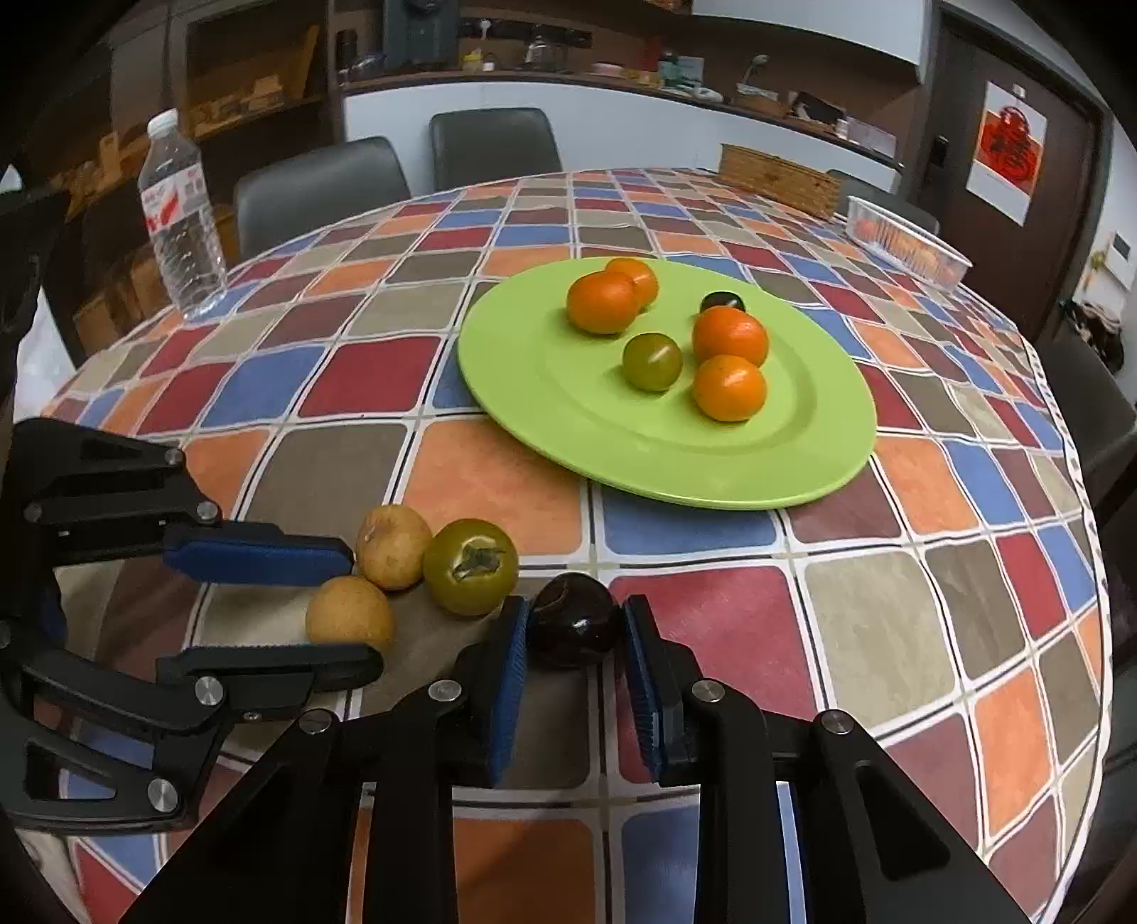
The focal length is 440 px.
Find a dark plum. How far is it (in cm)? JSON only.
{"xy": [574, 620], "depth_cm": 11.0}
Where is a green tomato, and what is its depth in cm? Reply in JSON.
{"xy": [471, 567], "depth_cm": 11.7}
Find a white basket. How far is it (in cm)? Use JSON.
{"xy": [907, 242], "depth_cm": 47.2}
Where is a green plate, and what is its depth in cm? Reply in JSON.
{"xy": [569, 413], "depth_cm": 17.3}
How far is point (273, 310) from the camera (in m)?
0.267
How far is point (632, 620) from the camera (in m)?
0.108
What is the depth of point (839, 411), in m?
0.186
